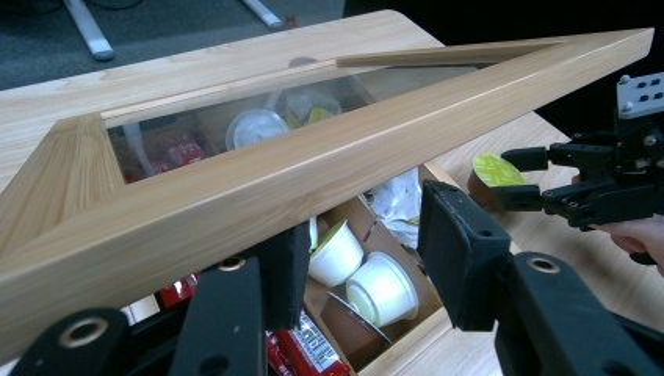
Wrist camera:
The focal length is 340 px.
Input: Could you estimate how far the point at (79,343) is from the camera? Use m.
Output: 0.051
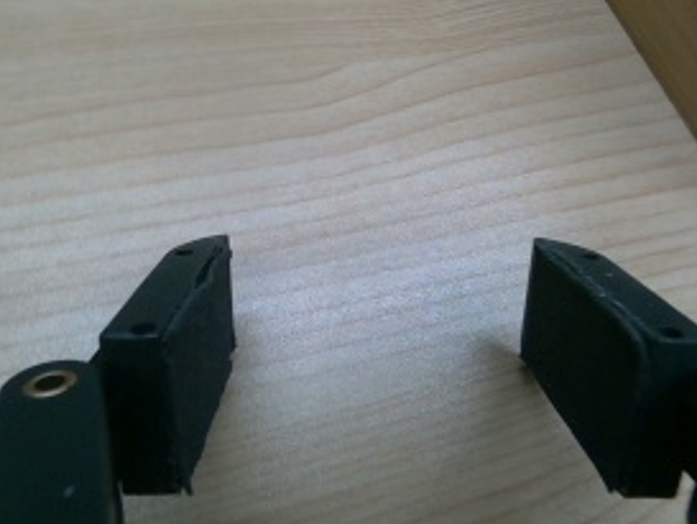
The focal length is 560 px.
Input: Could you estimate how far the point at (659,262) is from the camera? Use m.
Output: 0.124
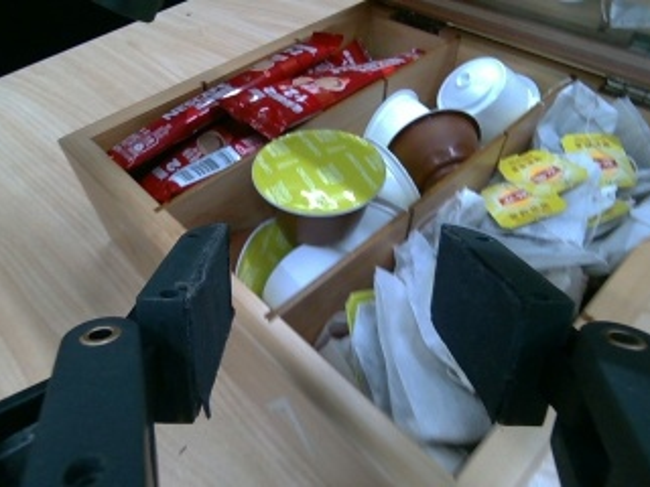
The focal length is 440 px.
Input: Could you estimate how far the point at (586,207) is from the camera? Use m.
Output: 0.190
